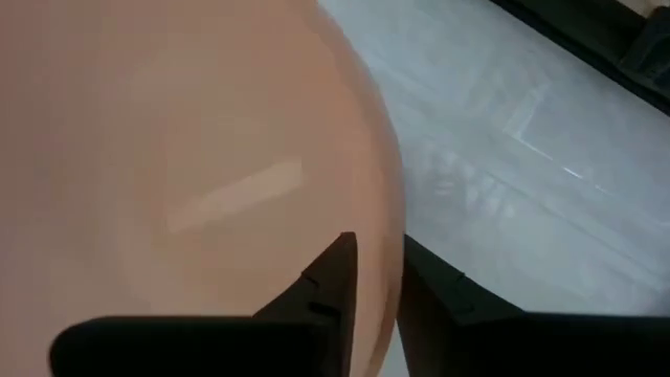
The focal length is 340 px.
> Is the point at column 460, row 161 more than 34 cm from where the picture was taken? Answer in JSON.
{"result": false}
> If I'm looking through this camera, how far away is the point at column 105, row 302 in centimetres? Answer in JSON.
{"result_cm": 15.8}
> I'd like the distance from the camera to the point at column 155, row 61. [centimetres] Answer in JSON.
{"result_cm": 15.6}
